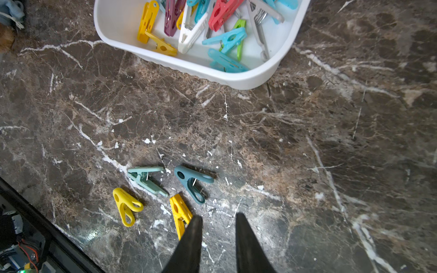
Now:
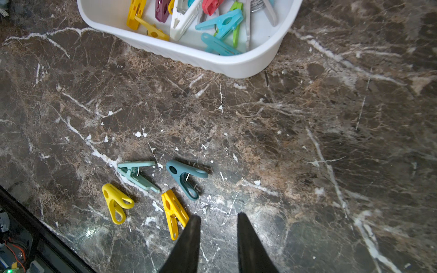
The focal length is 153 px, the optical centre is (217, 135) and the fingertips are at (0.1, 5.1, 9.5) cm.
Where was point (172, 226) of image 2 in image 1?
[180, 229]
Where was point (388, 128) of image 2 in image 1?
[383, 137]
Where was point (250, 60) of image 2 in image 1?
[254, 77]
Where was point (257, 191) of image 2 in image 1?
[261, 196]
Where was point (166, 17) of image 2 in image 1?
[175, 31]
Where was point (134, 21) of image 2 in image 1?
[144, 35]
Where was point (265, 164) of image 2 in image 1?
[268, 170]
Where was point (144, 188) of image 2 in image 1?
[153, 192]
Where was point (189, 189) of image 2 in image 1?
[196, 193]
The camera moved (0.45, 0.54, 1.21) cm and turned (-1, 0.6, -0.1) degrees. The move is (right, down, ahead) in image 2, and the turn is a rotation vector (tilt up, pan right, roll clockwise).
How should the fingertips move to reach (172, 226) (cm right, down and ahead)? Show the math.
Match in image 1: (180, 229)
Lens distortion: small
With the camera's turn undone = (180, 229) rotated by (1, -0.6, 0.1) degrees = (179, 226)
Parallax in x = 179 - 172 = 7 px, too small to triangulate
Depth ≈ 19.4 cm
Right of the camera ≈ -5.7 cm
Down from the camera ≈ 10.8 cm
Offset = (right, down, depth) - fingertips = (-5.7, 10.8, 19.4) - (0.1, 5.1, 9.5) = (-5.8, 5.7, 9.9) cm
Between the fingers? no
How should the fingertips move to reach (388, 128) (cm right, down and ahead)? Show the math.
Match in image 1: (383, 137)
Lens distortion: small
With the camera's turn undone = (383, 137) rotated by (1, -0.6, 0.1) degrees = (380, 135)
Parallax in x = 380 - 388 = -8 px, too small to triangulate
Depth ≈ 14.3 cm
Right of the camera = (x - centre x) * depth / focal length = (388 - 217) * 14.3 / 153 = 16.0 cm
Down from the camera = (y - centre y) * depth / focal length = (128 - 135) * 14.3 / 153 = -0.7 cm
Offset = (right, down, depth) - fingertips = (16.0, -0.7, 14.3) - (0.1, 5.1, 9.5) = (15.9, -5.8, 4.8) cm
Between the fingers? no
